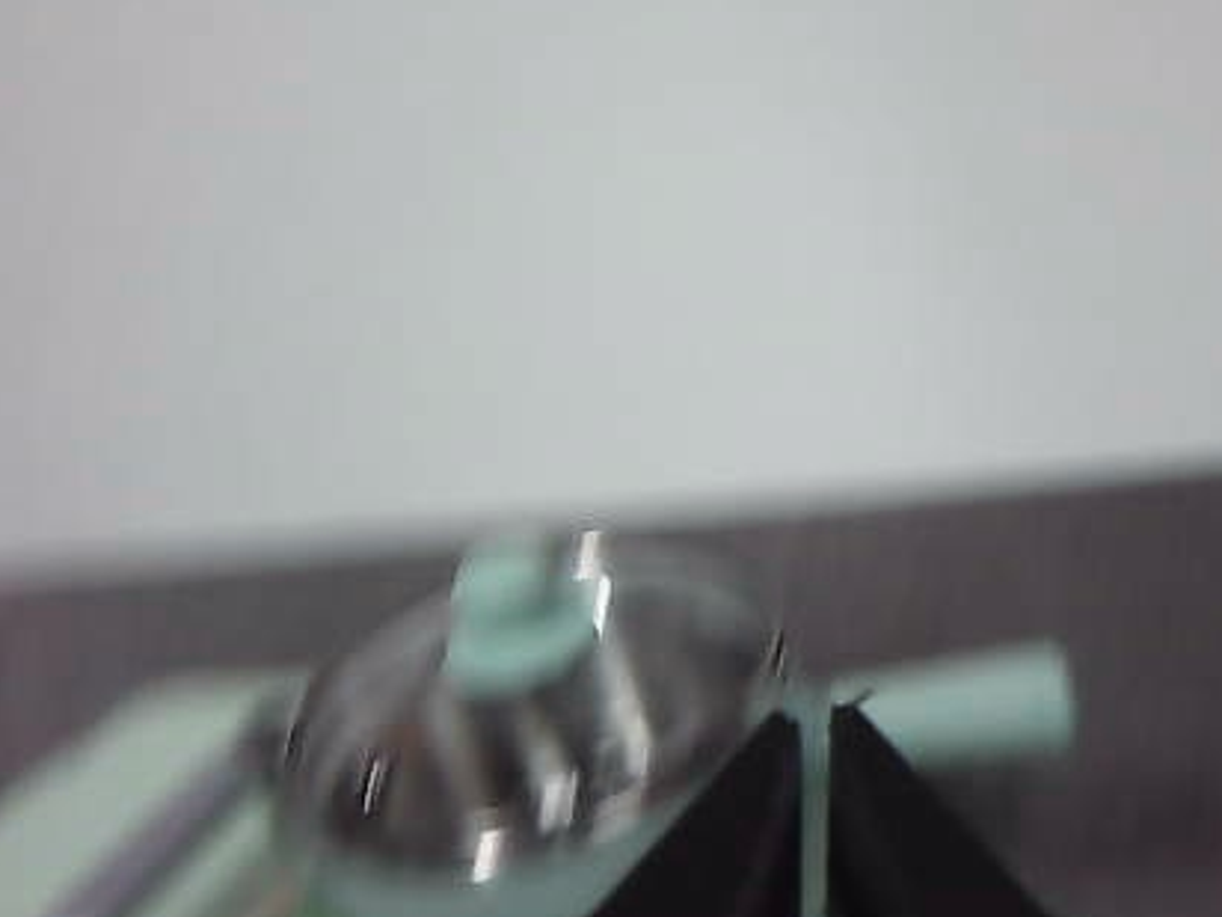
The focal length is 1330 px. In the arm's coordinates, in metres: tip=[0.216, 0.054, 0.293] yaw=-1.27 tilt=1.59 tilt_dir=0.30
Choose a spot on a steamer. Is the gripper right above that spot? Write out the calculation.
Steamer: pixel (473, 900)
Going straight down, the gripper lands: below the image
Error right in the image: about -0.123 m
Error up in the image: about 0.181 m
Image right, in the arm's axes = (cos(yaw), sin(yaw)) = (cos(-1.27), sin(-1.27)) = (0.296, -0.955)
Image up, in the arm's axes = (-sin(yaw), cos(yaw)) = (0.955, 0.296)
Move = error right * image right + error up * image up = -0.123 * (0.296, -0.955) + 0.181 * (0.955, 0.296) = (0.136, 0.171) m
New position = tip + move = (0.216, 0.054) + (0.136, 0.171) = (0.352, 0.225) m
Distance to move = sqrt(0.136^2 + 0.171^2) = 0.218 m
Lined up (within 0.02 m)? 0.218 >= 0.02, so no
